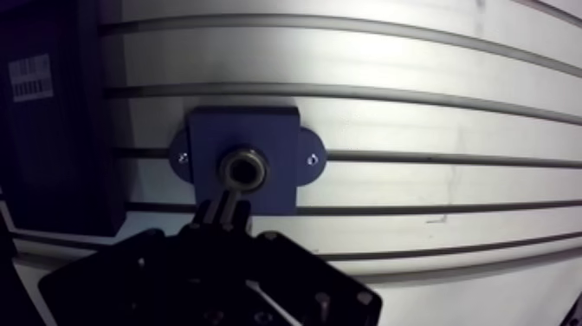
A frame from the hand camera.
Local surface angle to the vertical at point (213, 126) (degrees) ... 89
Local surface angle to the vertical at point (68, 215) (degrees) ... 26
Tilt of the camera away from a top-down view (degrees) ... 23
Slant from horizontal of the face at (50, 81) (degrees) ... 0
